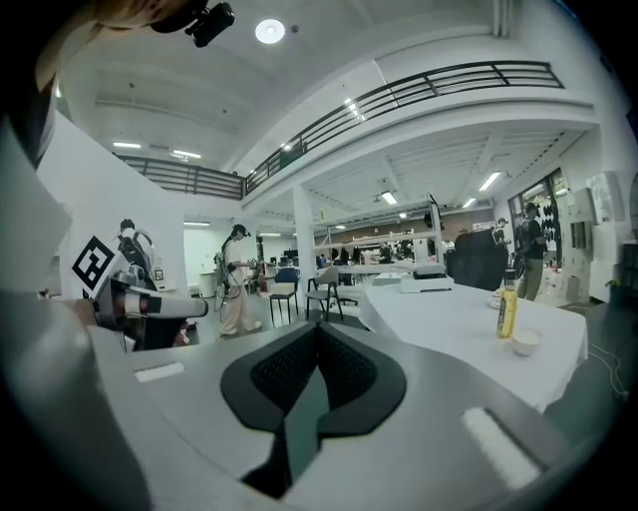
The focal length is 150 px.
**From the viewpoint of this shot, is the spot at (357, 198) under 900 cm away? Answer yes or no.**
Yes

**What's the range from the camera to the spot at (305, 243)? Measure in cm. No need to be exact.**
It's 269 cm away.

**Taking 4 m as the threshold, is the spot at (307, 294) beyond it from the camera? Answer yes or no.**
No

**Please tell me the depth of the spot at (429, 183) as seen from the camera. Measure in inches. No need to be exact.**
I'd say 129 in.

